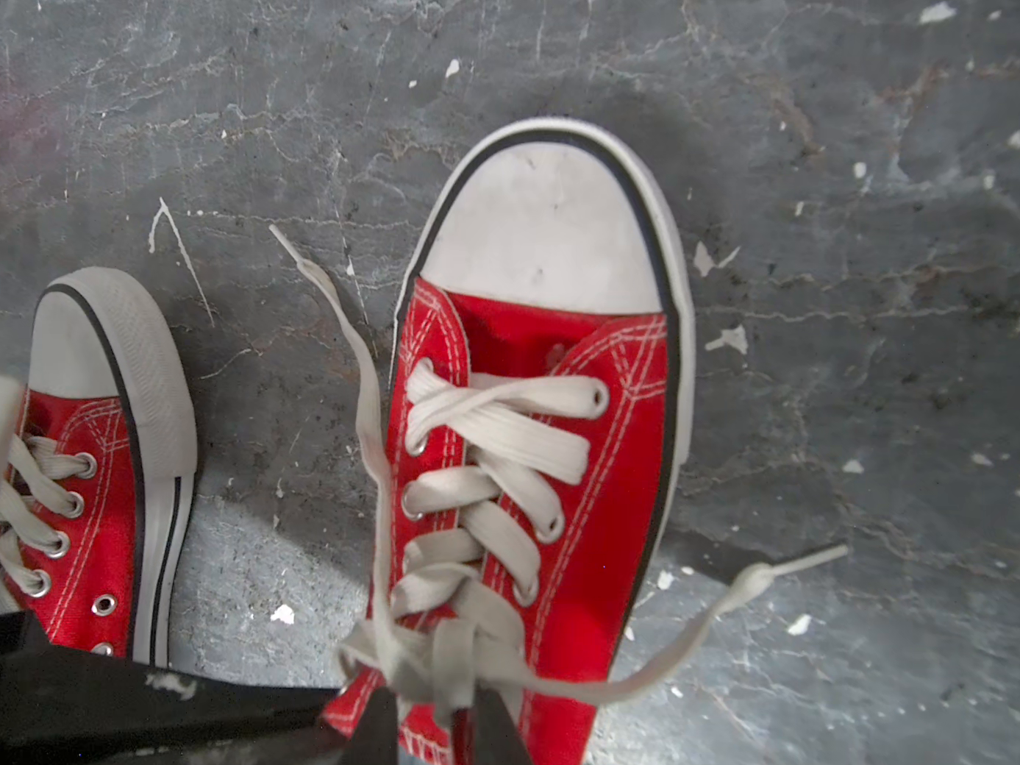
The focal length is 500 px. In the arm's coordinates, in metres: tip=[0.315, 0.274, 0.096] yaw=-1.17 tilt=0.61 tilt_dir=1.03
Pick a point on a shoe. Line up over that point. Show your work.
Shoe: at (85, 545)
Spot straight below the gripper: (458, 690)
Offset right in the image: about -0.173 m
Offset up in the image: about 0.008 m
Image right, in the arm's axes = (cos(yaw), sin(yaw)) = (cos(-1.17), sin(-1.17)) = (0.390, -0.921)
Image up, in the arm's axes = (-sin(yaw), cos(yaw)) = (0.921, 0.390)
Move = offset right * image right + offset up * image up = -0.173 * (0.390, -0.921) + 0.008 * (0.921, 0.390) = (-0.060, 0.162) m
Target = tip + move = (0.315, 0.274) + (-0.060, 0.162) = (0.255, 0.436) m
Length of the move = sqrt((-0.060)^2 + 0.162^2) = 0.173 m
Lined up before moving (within 0.02 m)? 0.173 >= 0.02, so no
